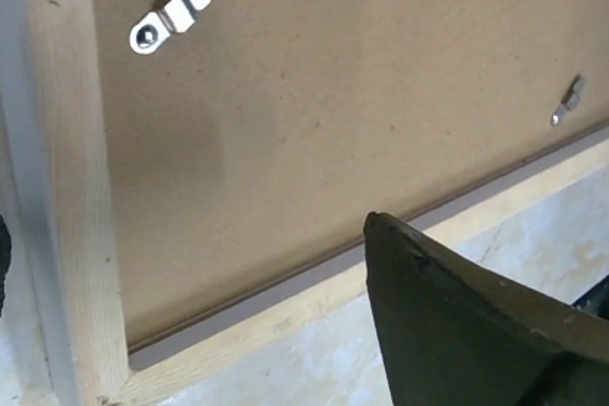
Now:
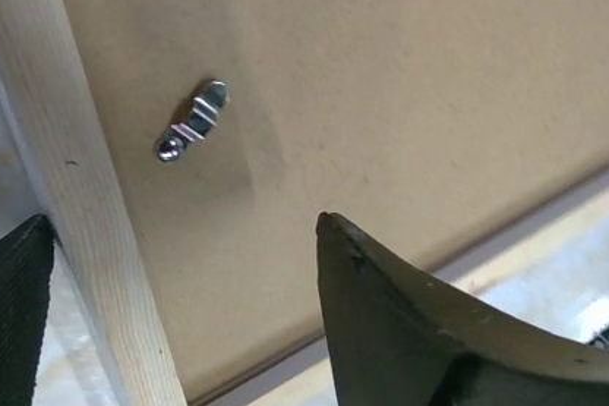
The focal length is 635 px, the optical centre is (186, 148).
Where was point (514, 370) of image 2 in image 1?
on the gripper
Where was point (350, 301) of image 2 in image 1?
on the gripper
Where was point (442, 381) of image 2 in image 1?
on the gripper
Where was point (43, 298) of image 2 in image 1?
on the gripper
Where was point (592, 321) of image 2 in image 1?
hidden
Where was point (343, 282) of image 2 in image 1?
on the gripper
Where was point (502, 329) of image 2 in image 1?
on the gripper
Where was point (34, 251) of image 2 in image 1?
on the gripper
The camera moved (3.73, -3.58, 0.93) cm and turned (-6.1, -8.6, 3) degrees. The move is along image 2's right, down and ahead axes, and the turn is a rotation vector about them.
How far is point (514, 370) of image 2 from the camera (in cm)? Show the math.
In image 1: it moves with the camera, so can't triangulate
Depth: about 6.2 cm
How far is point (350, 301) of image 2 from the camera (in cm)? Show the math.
In image 1: it moves with the camera, so can't triangulate
Depth: about 11.8 cm
